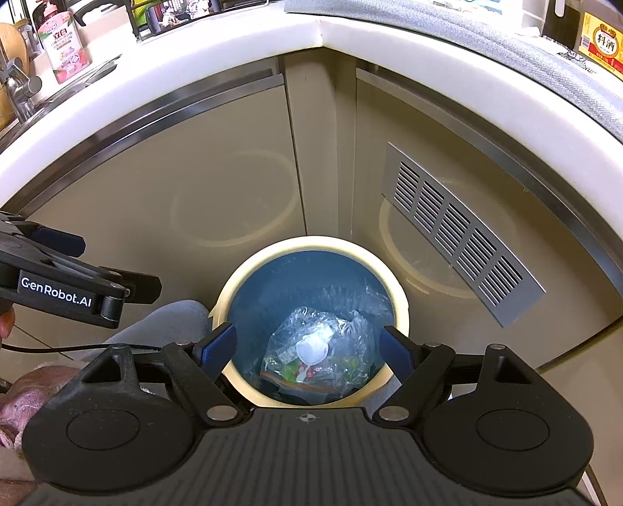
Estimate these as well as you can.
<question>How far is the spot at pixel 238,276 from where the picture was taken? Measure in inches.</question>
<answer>17.7 in.</answer>
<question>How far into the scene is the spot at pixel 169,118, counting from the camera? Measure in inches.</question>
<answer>10.1 in.</answer>
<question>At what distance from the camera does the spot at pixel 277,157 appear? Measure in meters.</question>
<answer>0.375 m.</answer>
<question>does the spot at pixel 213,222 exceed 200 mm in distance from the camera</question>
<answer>Yes.</answer>
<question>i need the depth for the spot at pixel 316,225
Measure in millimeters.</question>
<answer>528 mm.</answer>
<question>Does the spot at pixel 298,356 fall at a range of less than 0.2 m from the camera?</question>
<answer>No.</answer>
